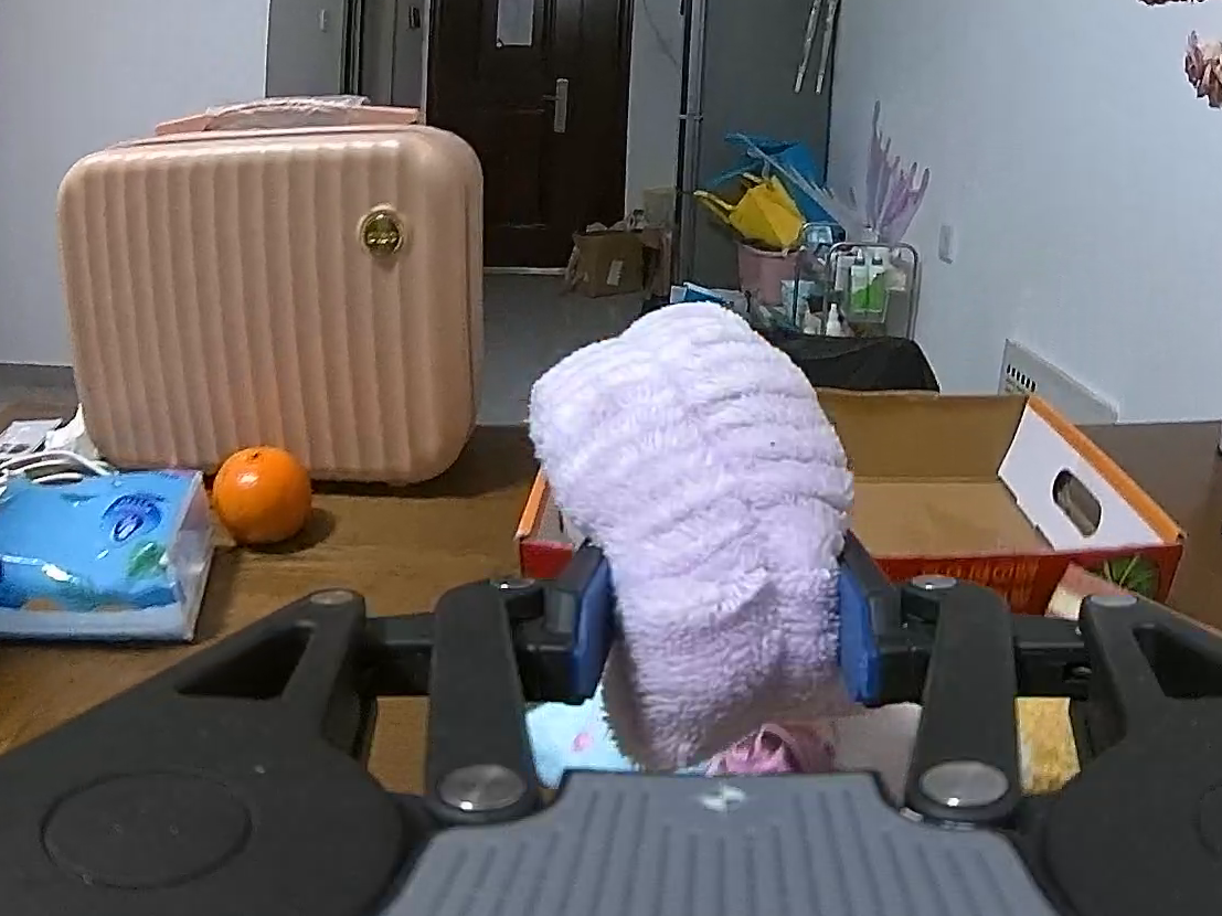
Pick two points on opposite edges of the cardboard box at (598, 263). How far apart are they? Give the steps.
True size: about 39.6 cm
Edges: (569, 263), (644, 263)
Size in pixels = 644 - 569 = 75 px
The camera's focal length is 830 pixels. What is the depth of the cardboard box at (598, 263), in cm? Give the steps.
Depth = focal length * true size / size in pixels = 830 * 39.6 / 75 = 438.2 cm
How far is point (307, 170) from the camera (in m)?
0.447
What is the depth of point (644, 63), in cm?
460.5
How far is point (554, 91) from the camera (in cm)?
456.9
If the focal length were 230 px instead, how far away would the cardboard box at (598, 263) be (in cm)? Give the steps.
Depth = focal length * true size / size in pixels = 230 * 39.6 / 75 = 121.4 cm
